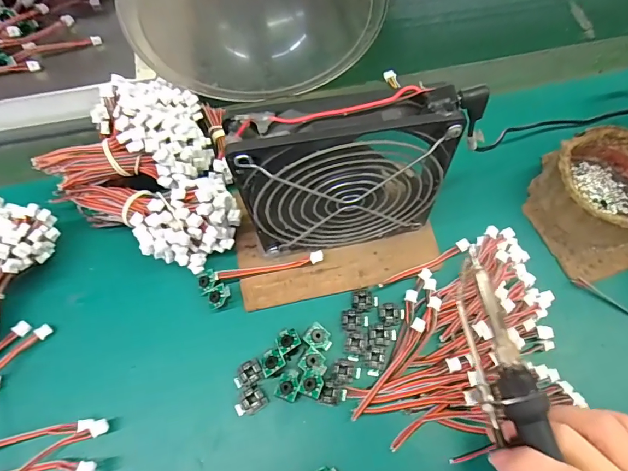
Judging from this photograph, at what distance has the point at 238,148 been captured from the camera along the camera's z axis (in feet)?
0.619

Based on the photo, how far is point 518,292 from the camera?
0.262 m

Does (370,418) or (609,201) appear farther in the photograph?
(609,201)

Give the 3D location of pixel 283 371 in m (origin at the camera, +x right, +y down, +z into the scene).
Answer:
(-0.018, 0.086, 0.254)

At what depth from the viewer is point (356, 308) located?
0.882 ft

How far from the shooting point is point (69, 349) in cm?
27.8

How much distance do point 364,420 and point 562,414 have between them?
0.371 feet

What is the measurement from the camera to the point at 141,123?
0.903ft

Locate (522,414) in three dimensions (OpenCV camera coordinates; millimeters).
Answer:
(105, 90, 189)

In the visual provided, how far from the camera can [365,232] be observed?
277 millimetres

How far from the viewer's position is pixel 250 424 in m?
0.246

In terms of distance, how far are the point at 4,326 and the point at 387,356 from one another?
25.0 centimetres

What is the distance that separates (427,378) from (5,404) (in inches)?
10.22

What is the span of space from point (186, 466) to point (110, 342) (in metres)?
0.095

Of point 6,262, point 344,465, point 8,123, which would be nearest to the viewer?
point 344,465

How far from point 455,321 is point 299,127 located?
0.526 ft

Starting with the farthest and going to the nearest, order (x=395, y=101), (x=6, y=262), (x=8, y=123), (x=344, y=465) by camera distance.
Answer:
(x=8, y=123) > (x=6, y=262) > (x=344, y=465) > (x=395, y=101)

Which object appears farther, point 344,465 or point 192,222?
point 192,222

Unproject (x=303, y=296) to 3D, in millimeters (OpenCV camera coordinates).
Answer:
(-6, 42, 276)

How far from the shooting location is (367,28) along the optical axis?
303mm

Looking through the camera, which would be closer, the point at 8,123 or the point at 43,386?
the point at 43,386

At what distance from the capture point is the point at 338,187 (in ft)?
0.738

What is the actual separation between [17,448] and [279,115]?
25.9 centimetres
